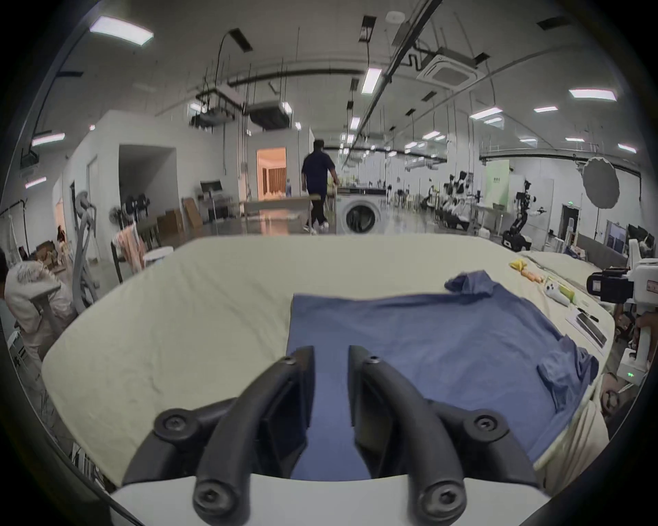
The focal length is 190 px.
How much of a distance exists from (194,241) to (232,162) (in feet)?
20.438

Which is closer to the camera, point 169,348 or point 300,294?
point 169,348

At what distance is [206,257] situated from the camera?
2.358ft

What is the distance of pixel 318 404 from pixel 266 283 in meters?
0.374

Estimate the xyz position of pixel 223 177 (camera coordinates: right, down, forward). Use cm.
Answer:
(-370.9, -301.3, 570.4)

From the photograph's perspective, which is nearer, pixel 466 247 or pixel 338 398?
pixel 338 398

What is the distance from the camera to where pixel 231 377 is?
248 millimetres

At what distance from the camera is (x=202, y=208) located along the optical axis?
509.0 centimetres

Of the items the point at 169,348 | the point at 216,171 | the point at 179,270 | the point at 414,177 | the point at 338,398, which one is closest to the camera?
the point at 338,398

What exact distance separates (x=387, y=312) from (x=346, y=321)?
98 mm

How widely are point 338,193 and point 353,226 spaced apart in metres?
0.451

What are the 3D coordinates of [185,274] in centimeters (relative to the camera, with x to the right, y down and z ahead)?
(-50.6, 3.8, 56.4)

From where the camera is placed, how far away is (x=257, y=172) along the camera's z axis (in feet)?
20.944

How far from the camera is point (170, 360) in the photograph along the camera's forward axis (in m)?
0.249

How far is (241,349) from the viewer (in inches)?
12.03

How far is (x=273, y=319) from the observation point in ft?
1.277

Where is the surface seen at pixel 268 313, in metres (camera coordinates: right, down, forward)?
(-0.135, 0.111, 0.405)

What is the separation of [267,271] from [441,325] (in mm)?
522

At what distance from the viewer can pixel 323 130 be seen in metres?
7.365

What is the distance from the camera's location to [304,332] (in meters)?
0.359

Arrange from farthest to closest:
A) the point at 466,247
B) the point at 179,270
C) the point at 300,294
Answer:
the point at 466,247 → the point at 179,270 → the point at 300,294

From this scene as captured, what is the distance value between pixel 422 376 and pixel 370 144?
29.657ft

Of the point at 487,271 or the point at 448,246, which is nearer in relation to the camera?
the point at 487,271
